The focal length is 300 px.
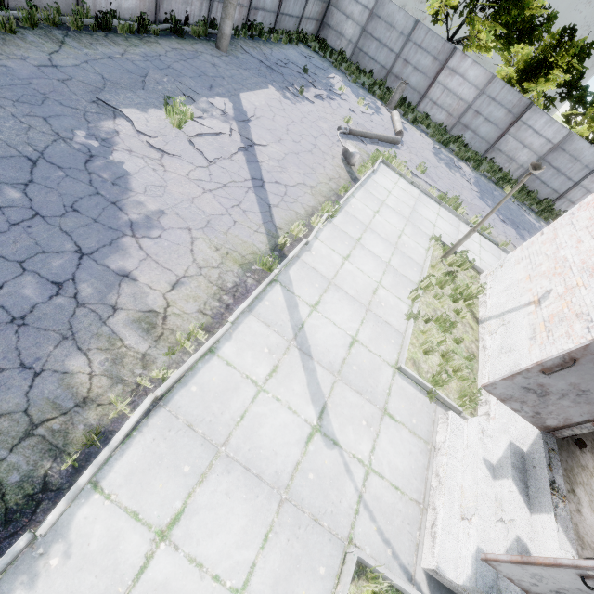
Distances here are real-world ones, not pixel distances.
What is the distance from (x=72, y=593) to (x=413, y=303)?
721 centimetres

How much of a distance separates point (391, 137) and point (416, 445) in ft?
43.8

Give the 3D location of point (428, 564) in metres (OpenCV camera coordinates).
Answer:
(1.73, 3.53, 3.92)

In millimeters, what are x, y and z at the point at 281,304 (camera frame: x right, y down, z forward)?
(-289, 149, 5602)

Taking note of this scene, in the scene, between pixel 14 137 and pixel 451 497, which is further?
pixel 14 137

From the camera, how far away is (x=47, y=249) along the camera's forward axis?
14.3 ft

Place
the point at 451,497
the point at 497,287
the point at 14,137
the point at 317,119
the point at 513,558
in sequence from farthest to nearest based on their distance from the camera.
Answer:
the point at 317,119, the point at 497,287, the point at 14,137, the point at 451,497, the point at 513,558

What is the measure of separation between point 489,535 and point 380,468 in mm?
1533

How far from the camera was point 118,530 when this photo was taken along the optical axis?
3.01 m

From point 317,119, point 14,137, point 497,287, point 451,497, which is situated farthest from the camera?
point 317,119

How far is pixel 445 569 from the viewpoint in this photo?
3.80 meters

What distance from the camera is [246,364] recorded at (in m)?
4.61

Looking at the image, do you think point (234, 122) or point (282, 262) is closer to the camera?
point (282, 262)

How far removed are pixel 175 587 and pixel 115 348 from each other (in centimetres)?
271

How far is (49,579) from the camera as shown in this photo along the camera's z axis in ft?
8.70

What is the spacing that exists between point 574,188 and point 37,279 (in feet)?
91.6

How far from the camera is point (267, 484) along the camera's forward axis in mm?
3795

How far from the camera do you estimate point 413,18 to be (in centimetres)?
1833

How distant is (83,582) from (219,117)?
391 inches

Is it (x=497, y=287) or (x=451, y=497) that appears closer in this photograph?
(x=451, y=497)

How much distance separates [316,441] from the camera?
4.37 metres

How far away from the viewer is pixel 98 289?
433 centimetres

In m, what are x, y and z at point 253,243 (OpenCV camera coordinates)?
(-0.91, -1.12, 6.25)
